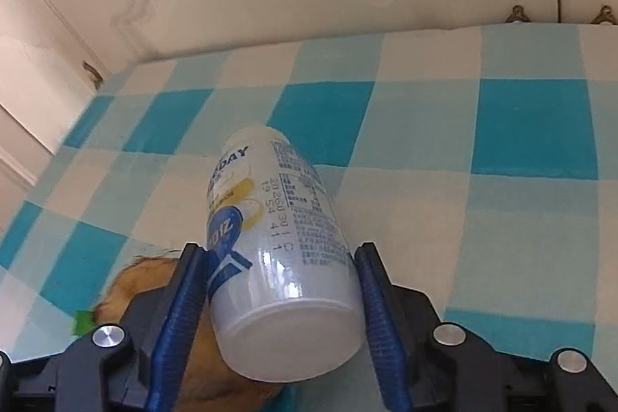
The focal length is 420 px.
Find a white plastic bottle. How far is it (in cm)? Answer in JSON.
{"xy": [284, 293], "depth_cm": 9.1}
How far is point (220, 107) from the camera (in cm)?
26.0
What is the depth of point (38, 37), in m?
0.407
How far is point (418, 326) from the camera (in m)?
0.082
